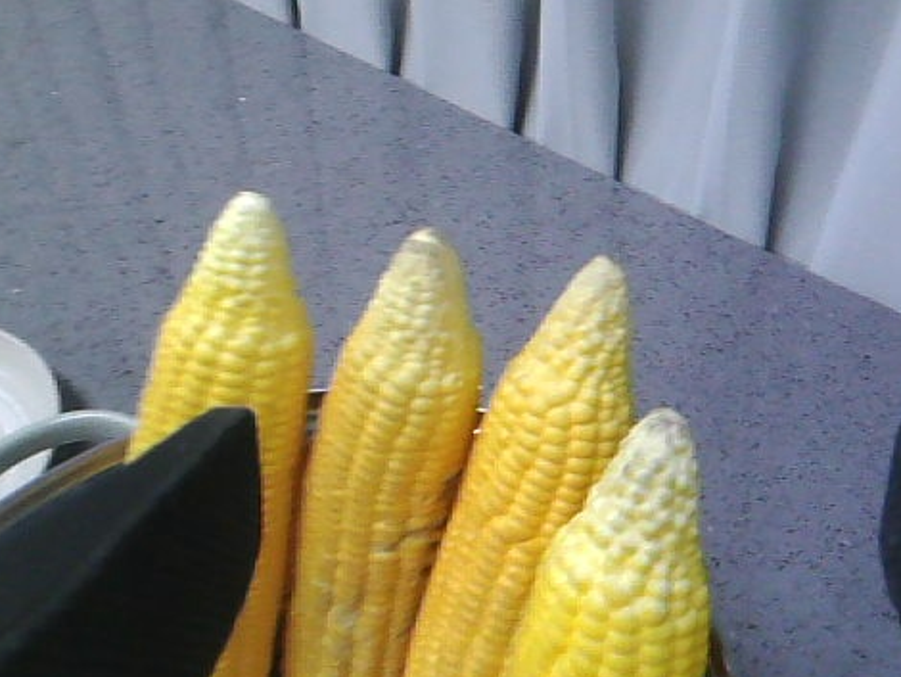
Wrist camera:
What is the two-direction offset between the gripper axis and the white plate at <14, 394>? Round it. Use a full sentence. The in-plane displacement from the gripper axis to the white plate at <14, 394> amounts to 28 cm to the left and 17 cm down.
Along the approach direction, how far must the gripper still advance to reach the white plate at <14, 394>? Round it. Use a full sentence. Along the tool axis, the white plate at <14, 394> sits beyond the tool tip by 31 cm.
